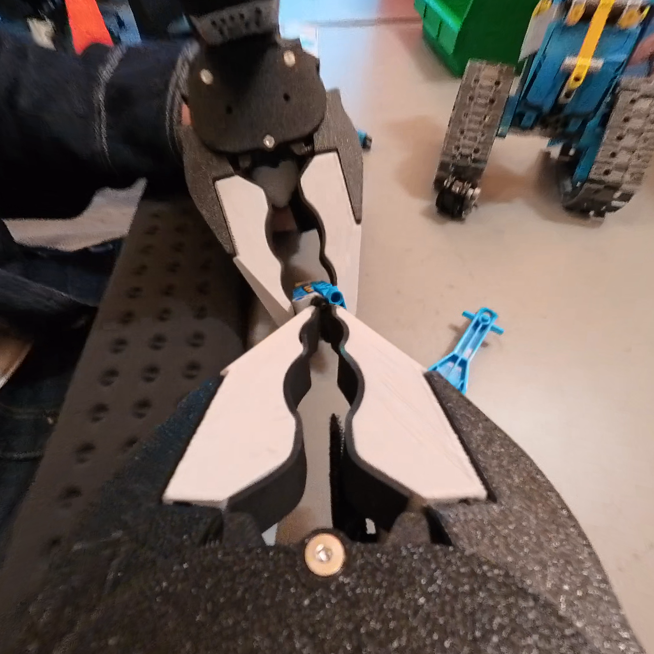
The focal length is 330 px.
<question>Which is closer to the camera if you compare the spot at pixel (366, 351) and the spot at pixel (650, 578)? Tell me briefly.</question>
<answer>The spot at pixel (366, 351), by the look of it.</answer>
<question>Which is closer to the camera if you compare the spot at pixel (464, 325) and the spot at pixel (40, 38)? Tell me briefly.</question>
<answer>The spot at pixel (464, 325), by the look of it.</answer>
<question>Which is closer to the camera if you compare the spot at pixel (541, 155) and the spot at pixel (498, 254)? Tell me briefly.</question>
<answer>The spot at pixel (498, 254), by the look of it.</answer>
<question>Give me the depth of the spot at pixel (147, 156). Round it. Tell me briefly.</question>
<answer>29 cm from the camera.</answer>
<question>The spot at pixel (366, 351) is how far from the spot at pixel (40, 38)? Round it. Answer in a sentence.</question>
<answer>My estimate is 352 cm.</answer>
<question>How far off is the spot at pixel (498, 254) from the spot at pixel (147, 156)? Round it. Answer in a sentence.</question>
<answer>I'd say 31 cm.</answer>
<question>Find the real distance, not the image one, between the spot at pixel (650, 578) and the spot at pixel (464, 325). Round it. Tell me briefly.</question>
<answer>~16 cm</answer>
